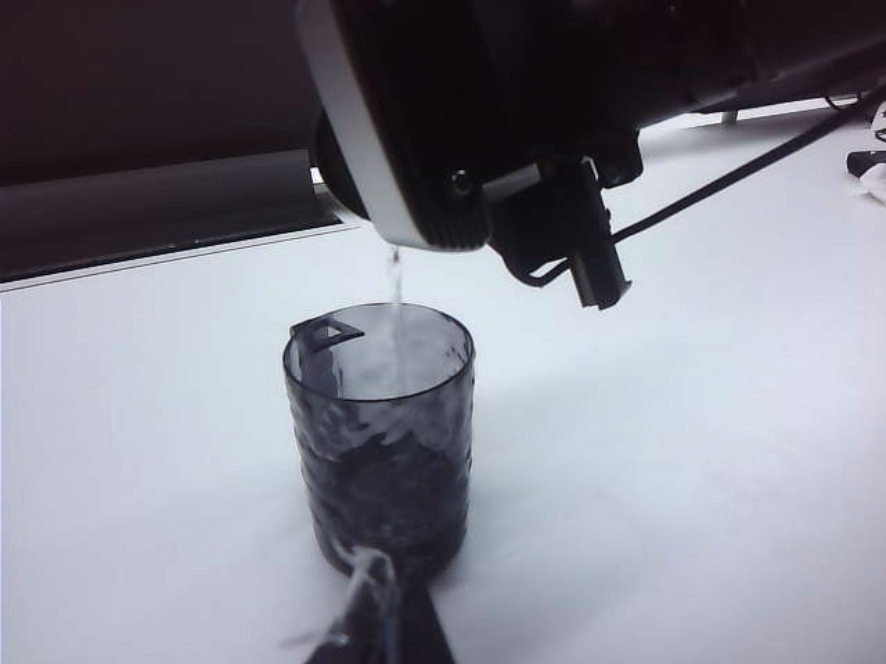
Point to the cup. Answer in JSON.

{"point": [381, 436]}

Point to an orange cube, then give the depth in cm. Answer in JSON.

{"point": null, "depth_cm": null}

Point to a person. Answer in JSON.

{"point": null}

